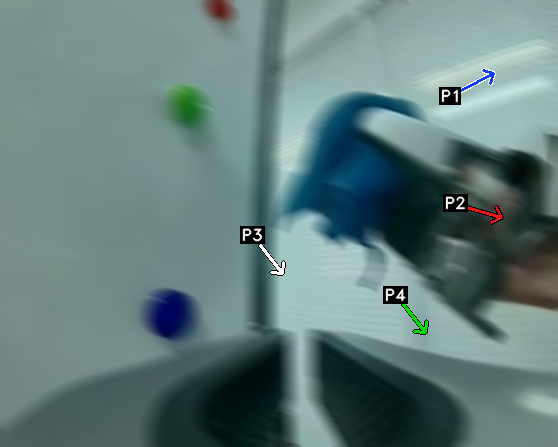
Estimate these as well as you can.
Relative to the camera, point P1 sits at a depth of 0.438 m.
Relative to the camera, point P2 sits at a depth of 0.093 m.
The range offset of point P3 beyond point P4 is 0.383 m.
